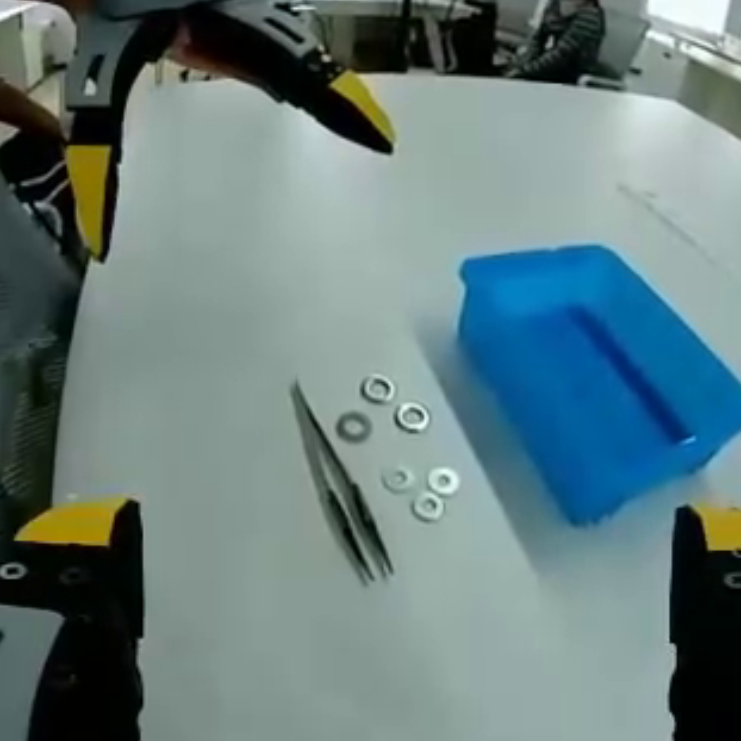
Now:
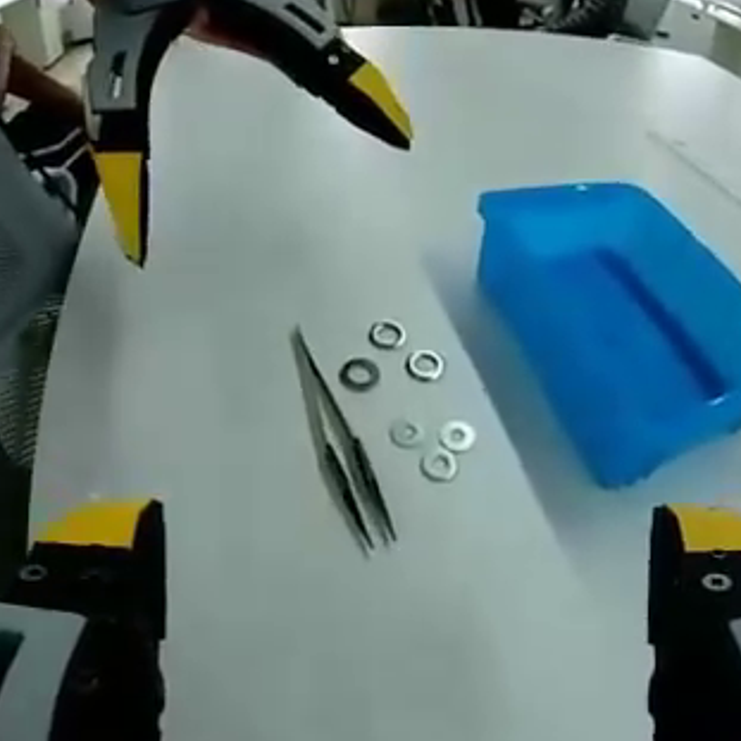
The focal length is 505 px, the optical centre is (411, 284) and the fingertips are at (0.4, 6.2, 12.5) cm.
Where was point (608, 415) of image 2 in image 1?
[579, 460]
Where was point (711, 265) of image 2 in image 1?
[673, 323]
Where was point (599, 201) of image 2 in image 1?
[571, 263]
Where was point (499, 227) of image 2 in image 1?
[479, 290]
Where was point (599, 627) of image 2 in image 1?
[574, 652]
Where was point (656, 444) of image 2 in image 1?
[620, 485]
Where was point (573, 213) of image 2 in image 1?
[547, 275]
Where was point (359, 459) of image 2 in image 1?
[357, 502]
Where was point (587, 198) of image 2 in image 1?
[560, 261]
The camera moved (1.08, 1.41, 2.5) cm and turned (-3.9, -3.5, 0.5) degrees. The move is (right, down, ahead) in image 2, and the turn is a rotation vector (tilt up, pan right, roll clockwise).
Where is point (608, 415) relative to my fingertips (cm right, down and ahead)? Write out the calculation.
Match in image 1: (579, 460)
Lens distortion: too large to triangulate
Estimated depth ~ 18.8 cm
Right of the camera ~ 7.9 cm
Down from the camera ~ 5.3 cm
Offset = (right, down, depth) - fingertips = (7.9, 5.3, 18.8) - (0.4, 6.2, 12.5) = (7.5, -0.9, 6.3) cm
Between the fingers? no
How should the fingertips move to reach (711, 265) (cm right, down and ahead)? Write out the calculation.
Match in image 1: (673, 323)
Lens distortion: too large to triangulate
Estimated depth ~ 25.1 cm
Right of the camera ~ 17.0 cm
Down from the camera ~ -1.1 cm
Offset = (right, down, depth) - fingertips = (17.0, -1.1, 25.1) - (0.4, 6.2, 12.5) = (16.6, -7.3, 12.6) cm
Between the fingers? no
